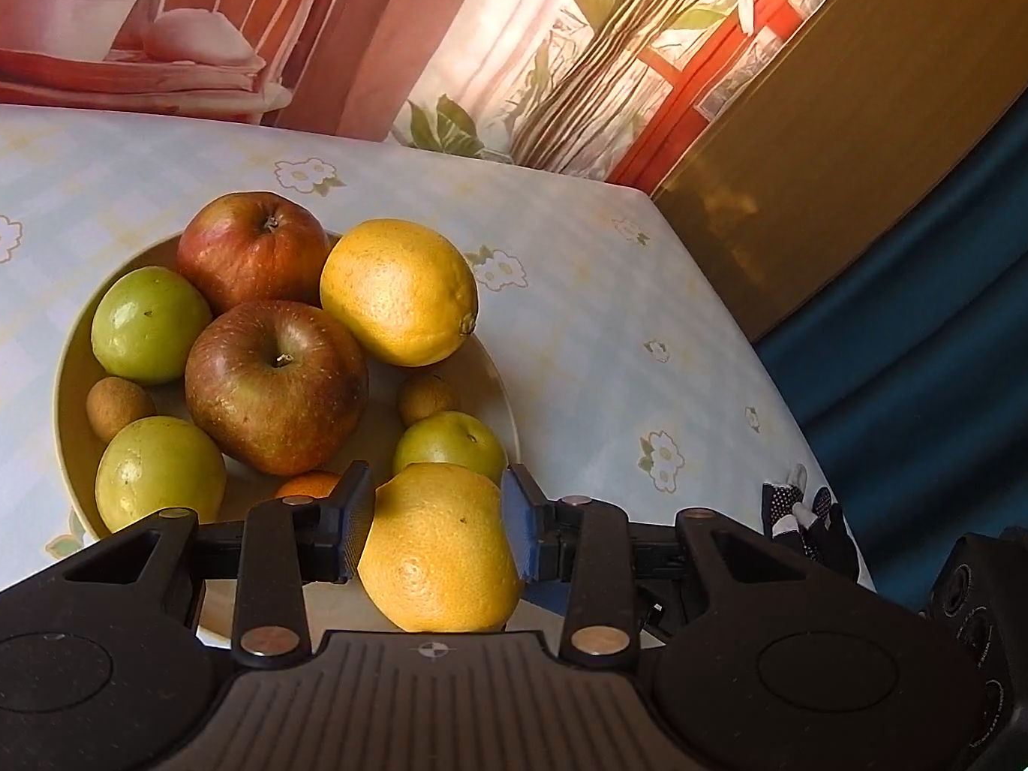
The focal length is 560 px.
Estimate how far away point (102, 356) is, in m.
0.18
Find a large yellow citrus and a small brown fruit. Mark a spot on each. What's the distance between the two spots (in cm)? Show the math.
Large yellow citrus: pixel (398, 284), depth ~ 19.6 cm
Small brown fruit: pixel (118, 402), depth ~ 17.6 cm
Offset in the image plane ~ 10.8 cm
Depth offset = 19.6 - 17.6 = 2.0 cm
Straight-line distance = sqrt(offset in the image plane**2 + depth offset**2) = sqrt(10.8**2 + 2.0**2) = 11.0 cm
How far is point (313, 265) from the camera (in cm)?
21.6
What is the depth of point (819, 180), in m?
0.61
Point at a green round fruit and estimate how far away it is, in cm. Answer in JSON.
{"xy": [151, 314], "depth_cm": 18.2}
